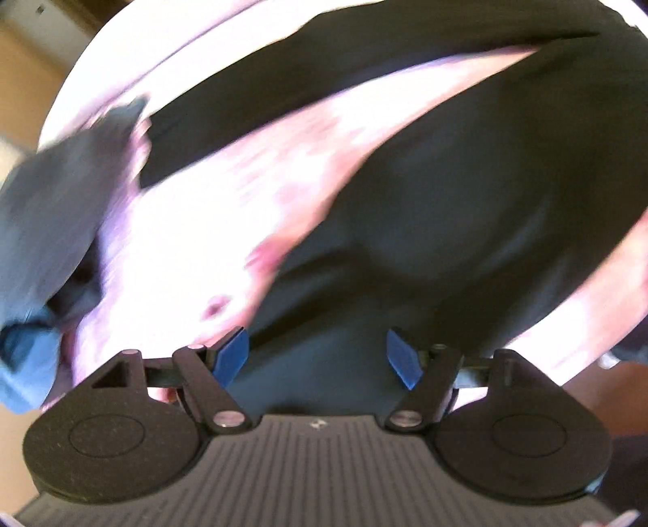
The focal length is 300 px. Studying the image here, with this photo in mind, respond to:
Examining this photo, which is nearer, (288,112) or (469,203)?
(469,203)

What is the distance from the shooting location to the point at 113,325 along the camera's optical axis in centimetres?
30.6

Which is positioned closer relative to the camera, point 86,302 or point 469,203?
point 469,203

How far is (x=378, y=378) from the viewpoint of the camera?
197mm

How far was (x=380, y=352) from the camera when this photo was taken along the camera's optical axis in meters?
0.201

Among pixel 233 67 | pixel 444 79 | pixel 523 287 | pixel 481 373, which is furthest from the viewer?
pixel 233 67

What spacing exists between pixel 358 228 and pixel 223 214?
138mm

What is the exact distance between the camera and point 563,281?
0.166 meters

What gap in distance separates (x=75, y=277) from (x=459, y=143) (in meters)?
0.458

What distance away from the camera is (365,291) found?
21.6cm

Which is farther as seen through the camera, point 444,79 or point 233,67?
point 233,67

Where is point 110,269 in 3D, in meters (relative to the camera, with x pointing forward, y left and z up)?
(0.339, 0.284, -0.009)

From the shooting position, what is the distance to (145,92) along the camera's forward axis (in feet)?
1.509

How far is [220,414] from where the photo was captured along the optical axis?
0.063 meters

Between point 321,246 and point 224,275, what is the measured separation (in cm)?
9.4

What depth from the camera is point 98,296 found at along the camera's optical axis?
0.326 m

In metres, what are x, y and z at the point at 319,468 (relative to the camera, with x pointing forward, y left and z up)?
(0.047, 0.000, -0.039)

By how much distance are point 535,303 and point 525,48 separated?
11.60 inches

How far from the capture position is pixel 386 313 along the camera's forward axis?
20.7 cm

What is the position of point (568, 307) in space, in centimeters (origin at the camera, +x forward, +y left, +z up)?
(16.6, -18.2, -3.2)

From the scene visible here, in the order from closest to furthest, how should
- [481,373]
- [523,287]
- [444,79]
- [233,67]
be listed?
[481,373]
[523,287]
[444,79]
[233,67]

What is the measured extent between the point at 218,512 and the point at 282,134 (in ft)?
1.026

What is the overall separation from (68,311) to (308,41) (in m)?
0.480
